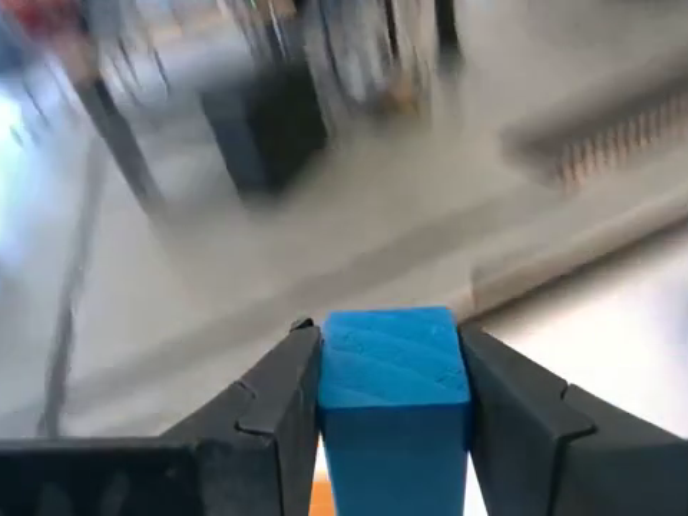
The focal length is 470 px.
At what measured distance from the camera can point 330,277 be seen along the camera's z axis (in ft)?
6.362

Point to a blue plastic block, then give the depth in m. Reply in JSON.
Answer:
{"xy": [393, 386], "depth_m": 0.091}

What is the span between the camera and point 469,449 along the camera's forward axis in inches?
3.62

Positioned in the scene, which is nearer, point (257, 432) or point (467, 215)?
point (257, 432)

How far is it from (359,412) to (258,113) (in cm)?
236.5

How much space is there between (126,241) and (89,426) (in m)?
1.264

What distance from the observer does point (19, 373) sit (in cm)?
194.8

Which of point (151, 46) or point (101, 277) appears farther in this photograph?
point (151, 46)

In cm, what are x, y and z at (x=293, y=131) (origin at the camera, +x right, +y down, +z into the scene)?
(-27.5, -68.7, 252.3)

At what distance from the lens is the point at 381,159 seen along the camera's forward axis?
2.628m

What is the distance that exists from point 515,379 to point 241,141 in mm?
2401

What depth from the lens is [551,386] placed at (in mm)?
73

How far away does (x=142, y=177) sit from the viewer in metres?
3.161

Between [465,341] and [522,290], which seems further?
[522,290]

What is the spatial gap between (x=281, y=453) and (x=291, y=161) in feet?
8.374

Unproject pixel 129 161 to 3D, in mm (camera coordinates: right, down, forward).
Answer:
(-1471, -664, 3189)

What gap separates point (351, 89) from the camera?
10.784 feet

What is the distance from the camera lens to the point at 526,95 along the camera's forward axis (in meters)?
2.746
